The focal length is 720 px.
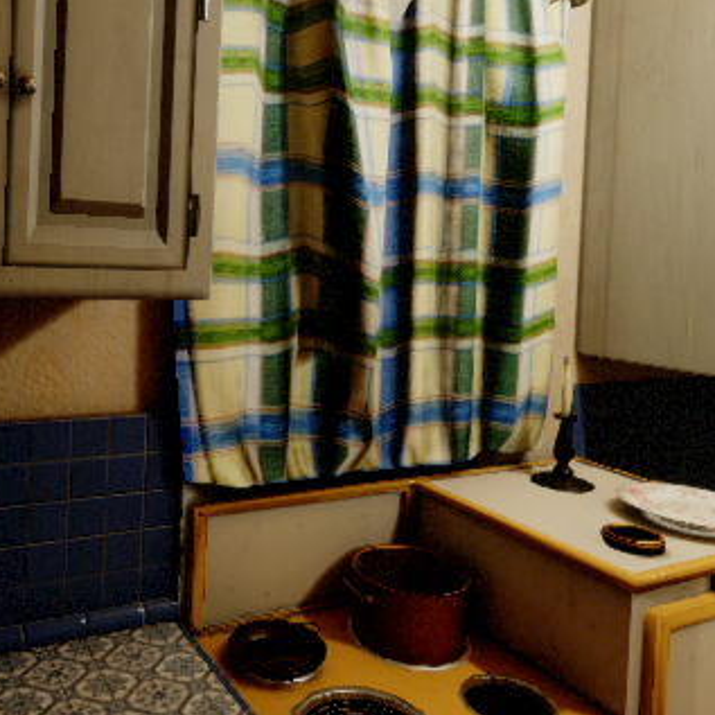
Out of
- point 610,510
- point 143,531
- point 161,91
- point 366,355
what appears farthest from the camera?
point 610,510

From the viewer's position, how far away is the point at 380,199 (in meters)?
1.67

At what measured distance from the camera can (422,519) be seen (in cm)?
195

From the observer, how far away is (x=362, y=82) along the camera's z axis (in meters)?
1.64

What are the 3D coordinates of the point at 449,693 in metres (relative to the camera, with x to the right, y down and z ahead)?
(0.16, 0.64, 1.56)

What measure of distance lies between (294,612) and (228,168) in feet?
3.40

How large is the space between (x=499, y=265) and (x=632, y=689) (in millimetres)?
981

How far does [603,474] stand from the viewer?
2190 mm

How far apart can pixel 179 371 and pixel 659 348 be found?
1324 mm

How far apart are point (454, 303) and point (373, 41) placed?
0.69 metres

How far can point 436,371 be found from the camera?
1956 mm

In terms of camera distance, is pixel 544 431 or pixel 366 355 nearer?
pixel 366 355

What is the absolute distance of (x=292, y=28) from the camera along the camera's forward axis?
5.17 feet

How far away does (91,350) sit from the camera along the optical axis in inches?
57.0

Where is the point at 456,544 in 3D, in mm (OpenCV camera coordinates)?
(214, 430, 1863)

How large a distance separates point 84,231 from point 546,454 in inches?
67.6

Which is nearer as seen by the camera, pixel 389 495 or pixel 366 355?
pixel 366 355

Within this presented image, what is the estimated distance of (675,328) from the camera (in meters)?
2.10

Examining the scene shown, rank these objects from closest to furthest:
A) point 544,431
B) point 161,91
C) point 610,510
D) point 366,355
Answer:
point 161,91 < point 366,355 < point 610,510 < point 544,431

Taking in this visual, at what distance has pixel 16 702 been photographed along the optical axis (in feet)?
4.13

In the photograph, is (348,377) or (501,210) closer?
(348,377)

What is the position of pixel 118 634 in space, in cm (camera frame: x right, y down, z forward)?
(-50, 57, 151)

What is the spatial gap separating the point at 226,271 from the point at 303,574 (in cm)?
75
